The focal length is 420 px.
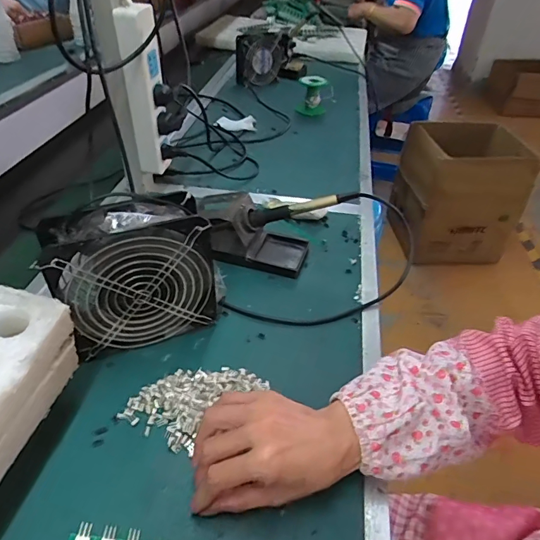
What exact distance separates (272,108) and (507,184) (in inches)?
43.76

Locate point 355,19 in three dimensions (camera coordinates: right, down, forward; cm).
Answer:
(35.8, -105.5, 178.4)

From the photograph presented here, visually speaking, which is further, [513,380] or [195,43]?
[195,43]

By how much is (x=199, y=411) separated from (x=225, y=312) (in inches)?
5.37

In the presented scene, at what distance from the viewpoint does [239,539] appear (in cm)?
32.7

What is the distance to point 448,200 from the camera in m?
1.655

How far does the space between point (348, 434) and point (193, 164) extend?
551mm

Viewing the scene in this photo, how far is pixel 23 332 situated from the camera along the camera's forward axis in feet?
1.057

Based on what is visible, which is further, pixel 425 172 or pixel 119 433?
pixel 425 172

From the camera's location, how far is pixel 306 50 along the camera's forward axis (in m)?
1.372

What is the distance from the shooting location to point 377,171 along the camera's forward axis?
2.159m

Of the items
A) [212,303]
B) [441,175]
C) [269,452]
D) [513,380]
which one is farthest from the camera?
[441,175]

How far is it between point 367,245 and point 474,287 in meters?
1.478

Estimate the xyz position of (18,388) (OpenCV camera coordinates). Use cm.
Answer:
(-17.7, 8.4, 30.0)

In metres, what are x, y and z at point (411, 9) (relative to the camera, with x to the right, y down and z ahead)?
(0.559, -1.024, 1.668)

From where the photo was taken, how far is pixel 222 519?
333mm

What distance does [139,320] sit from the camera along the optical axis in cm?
43.5

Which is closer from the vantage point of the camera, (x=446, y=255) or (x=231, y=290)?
(x=231, y=290)

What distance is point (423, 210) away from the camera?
1682 millimetres

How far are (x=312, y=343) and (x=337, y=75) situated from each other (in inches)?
41.81

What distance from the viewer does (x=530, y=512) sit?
0.483m

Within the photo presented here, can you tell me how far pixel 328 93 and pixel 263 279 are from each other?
64.5 cm

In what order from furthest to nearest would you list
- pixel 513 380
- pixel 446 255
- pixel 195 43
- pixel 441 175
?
pixel 446 255 > pixel 441 175 > pixel 195 43 > pixel 513 380
